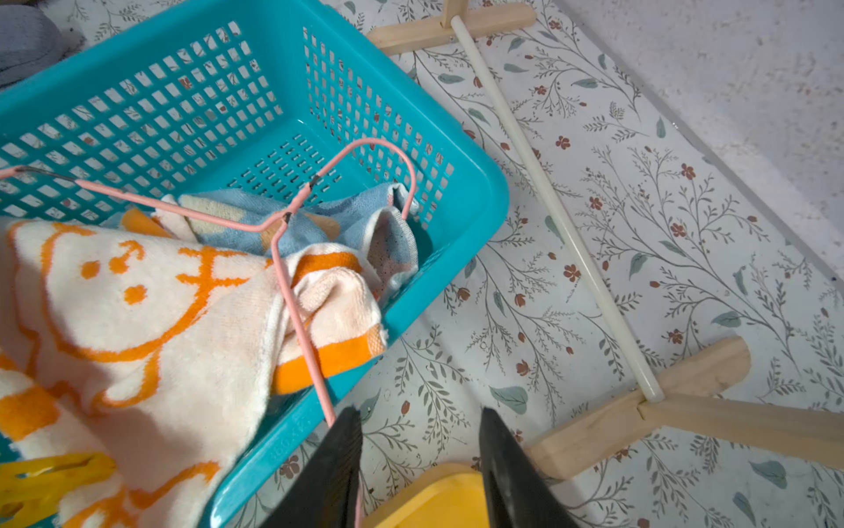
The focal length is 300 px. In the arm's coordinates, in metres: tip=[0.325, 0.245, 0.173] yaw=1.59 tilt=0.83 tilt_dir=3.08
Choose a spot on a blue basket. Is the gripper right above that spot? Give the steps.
Blue basket: at (233, 90)
Where the gripper would land: (402, 397)
Offset right in the image ~ -0.155 m
Offset up in the image ~ 0.228 m
Image right, in the arm's axes = (cos(yaw), sin(yaw)) = (cos(1.59), sin(1.59)) = (-0.019, 1.000)
Image up, in the arm's axes = (-sin(yaw), cos(yaw)) = (-1.000, -0.019)
Move = offset right * image right + offset up * image up = -0.155 * (-0.019, 1.000) + 0.228 * (-1.000, -0.019) = (-0.225, -0.159) m
Goal = tip + move = (0.325, 0.245) + (-0.225, -0.159) = (0.100, 0.086) m
Length of the move = sqrt((-0.225)**2 + (-0.159)**2) = 0.276 m
Lined up (within 0.02 m)? 0.276 >= 0.02, so no
